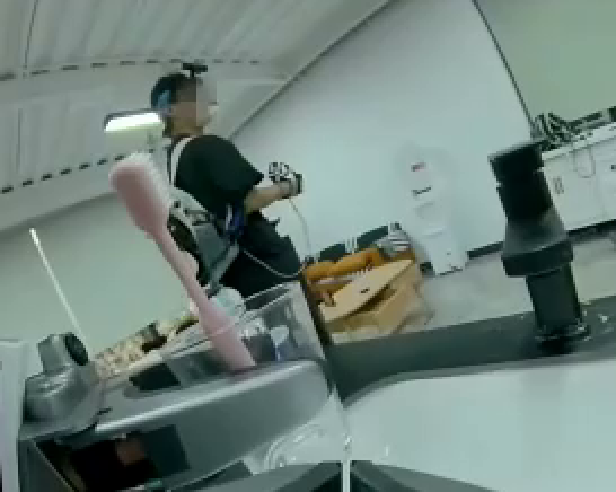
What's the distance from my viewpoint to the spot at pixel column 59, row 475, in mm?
90
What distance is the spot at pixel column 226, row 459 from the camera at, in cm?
11.2
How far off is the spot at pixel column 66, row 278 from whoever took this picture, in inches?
147.1
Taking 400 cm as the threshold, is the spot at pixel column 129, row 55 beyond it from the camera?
No.
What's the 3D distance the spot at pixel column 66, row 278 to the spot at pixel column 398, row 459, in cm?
461.1
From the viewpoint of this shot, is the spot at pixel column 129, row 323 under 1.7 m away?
No.
